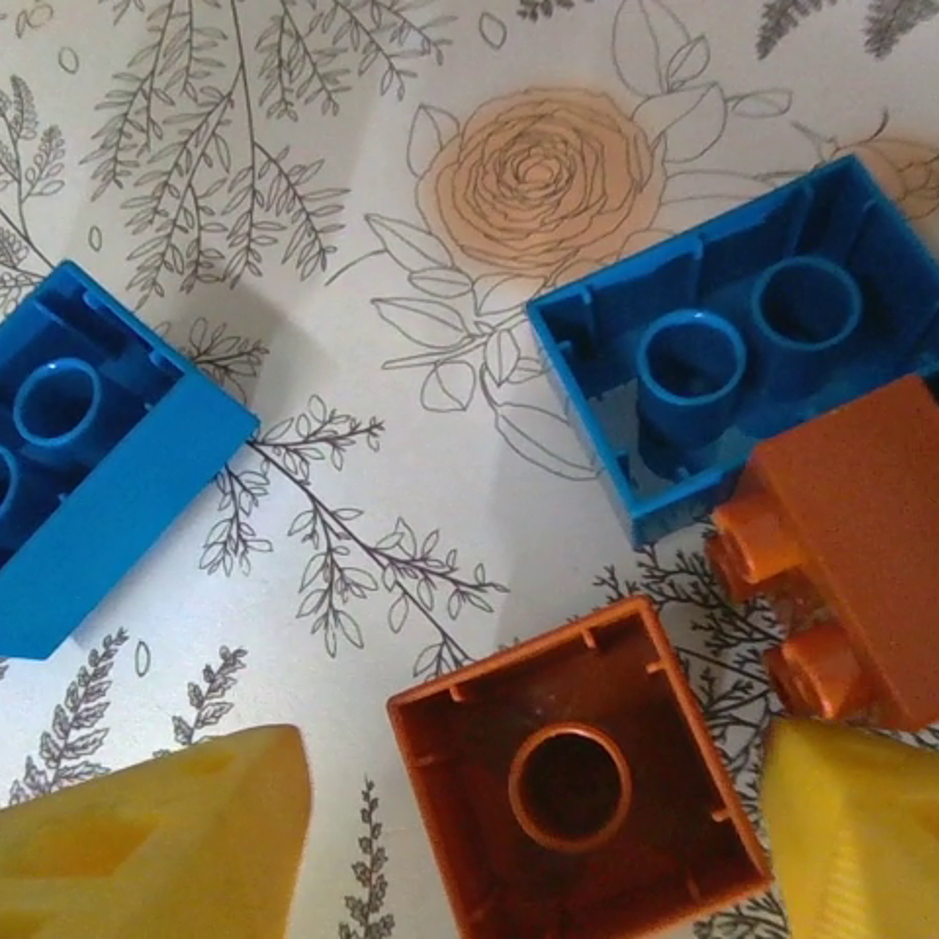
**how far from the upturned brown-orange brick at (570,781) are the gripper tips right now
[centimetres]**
~0.7 centimeters

